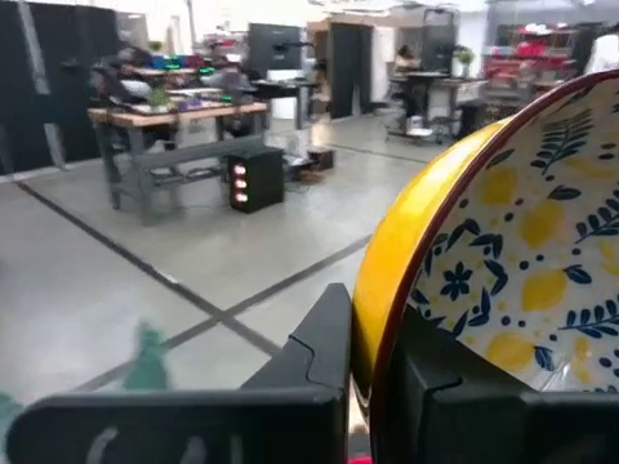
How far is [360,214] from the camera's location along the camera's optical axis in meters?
3.661

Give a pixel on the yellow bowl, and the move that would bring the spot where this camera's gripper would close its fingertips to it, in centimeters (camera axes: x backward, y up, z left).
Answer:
[531, 245], offset (-3.5, 1.5, -6.4)

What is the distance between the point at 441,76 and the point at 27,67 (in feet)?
14.278

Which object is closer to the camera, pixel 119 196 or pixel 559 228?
pixel 559 228

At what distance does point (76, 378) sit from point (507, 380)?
219.8cm

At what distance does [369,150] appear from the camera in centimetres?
553.9

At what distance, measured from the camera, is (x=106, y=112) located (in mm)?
3309

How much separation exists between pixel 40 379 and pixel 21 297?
822mm

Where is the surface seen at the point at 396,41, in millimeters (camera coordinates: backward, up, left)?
(-5104, 2344, -1077)

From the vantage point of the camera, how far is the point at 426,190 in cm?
8.8

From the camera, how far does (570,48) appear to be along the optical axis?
405.7 centimetres

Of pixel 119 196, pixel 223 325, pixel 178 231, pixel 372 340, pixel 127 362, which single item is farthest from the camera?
pixel 119 196

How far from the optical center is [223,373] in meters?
1.890

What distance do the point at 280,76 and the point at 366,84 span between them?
1543mm

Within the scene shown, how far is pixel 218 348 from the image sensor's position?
204.2cm

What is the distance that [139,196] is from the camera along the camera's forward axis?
11.606 ft

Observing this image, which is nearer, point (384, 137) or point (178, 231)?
point (178, 231)

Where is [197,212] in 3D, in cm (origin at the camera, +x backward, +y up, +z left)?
(-372.7, 17.6, 97.8)
